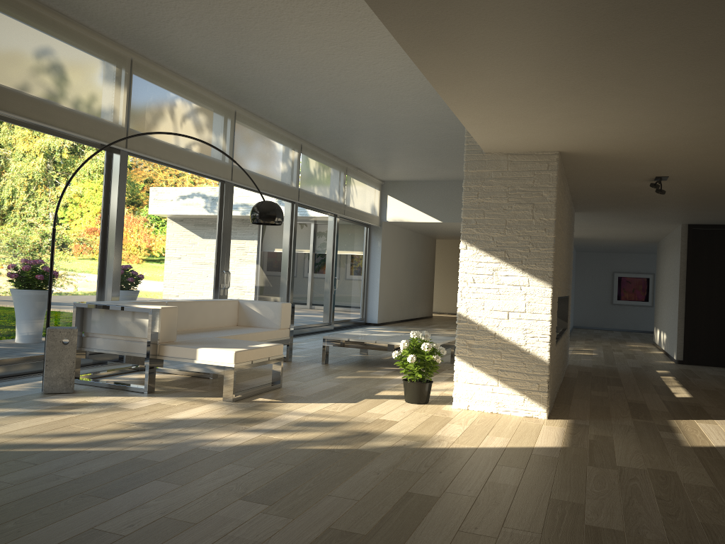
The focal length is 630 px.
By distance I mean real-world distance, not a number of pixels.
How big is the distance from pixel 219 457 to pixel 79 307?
2.48 meters

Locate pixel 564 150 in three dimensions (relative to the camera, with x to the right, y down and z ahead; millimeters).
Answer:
(1468, -823, 4558)

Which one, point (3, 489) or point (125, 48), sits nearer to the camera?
point (3, 489)

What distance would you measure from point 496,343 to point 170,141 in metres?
4.12

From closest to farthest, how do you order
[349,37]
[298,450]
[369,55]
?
1. [298,450]
2. [349,37]
3. [369,55]

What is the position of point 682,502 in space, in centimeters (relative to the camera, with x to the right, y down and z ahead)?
(146, 109, 286)

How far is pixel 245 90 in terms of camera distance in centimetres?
722

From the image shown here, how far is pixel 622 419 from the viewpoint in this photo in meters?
4.68

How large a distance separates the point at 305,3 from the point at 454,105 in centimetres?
195

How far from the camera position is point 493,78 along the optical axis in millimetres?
3062

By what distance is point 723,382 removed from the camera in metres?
7.08

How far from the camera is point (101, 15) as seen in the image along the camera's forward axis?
528 centimetres

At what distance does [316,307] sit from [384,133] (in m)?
3.35

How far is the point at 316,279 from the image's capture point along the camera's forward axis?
35.2ft

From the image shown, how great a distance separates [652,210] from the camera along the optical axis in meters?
7.50

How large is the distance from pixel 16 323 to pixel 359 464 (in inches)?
138

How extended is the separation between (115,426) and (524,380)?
2807 millimetres

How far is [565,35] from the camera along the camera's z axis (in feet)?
8.21

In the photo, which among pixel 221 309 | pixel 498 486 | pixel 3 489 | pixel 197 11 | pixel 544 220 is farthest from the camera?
pixel 221 309

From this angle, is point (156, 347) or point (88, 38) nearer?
point (156, 347)

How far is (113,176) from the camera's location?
606 centimetres

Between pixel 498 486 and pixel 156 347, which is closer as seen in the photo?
pixel 498 486

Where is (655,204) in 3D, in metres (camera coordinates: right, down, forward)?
(3.27, -0.67, 7.02)
